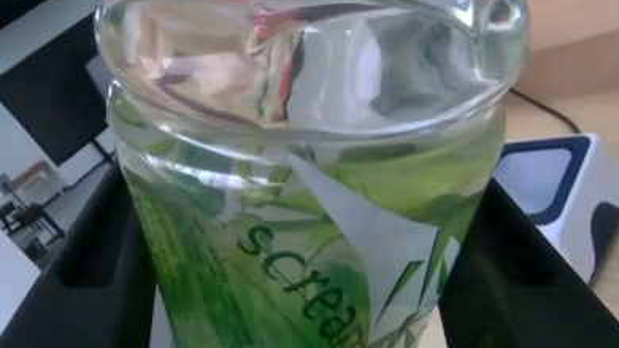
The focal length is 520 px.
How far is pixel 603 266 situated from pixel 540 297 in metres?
0.387

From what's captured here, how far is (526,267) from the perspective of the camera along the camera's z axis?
9.2 centimetres

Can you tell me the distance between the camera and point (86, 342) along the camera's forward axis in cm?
6.9

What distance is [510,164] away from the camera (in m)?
0.469

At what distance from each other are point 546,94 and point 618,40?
111 mm

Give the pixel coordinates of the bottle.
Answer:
[319,183]

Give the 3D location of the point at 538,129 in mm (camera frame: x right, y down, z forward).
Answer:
(254, -51, 614)

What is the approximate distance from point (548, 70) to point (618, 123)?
18.9 centimetres

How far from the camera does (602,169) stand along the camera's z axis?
16.49 inches

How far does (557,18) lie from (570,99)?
167 mm

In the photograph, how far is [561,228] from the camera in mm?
385

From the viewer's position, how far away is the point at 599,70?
25.25 inches

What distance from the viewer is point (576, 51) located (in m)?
0.707

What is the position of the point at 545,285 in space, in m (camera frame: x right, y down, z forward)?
(0.037, 0.018, 0.089)

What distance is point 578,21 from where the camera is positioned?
0.716m
